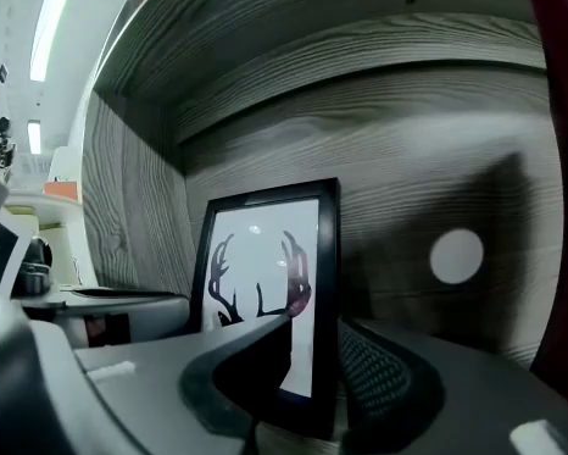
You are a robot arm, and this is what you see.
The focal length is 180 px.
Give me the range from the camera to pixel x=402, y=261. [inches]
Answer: 5.3 inches
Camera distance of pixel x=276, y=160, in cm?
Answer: 17.8 centimeters
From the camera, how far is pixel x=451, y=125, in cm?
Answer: 9.9 centimeters
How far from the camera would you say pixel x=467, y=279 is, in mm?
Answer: 108 millimeters
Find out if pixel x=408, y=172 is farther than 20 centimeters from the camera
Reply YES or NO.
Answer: NO
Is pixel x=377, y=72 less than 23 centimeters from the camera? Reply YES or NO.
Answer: YES
